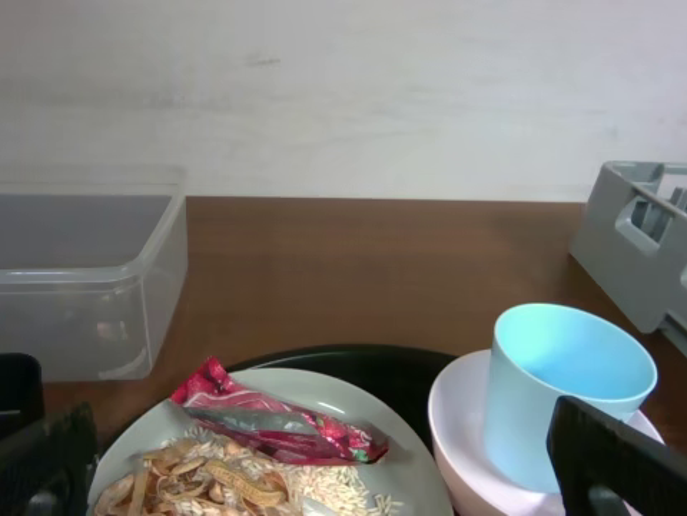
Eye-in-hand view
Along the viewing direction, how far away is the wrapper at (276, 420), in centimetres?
roughly 26.9 centimetres
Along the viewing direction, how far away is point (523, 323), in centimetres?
roughly 26.0 centimetres
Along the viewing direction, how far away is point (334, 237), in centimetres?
roughly 52.1 centimetres
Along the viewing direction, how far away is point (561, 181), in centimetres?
roughly 64.3 centimetres
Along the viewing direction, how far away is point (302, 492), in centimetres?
roughly 23.0 centimetres
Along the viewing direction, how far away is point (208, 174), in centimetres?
roughly 60.3 centimetres
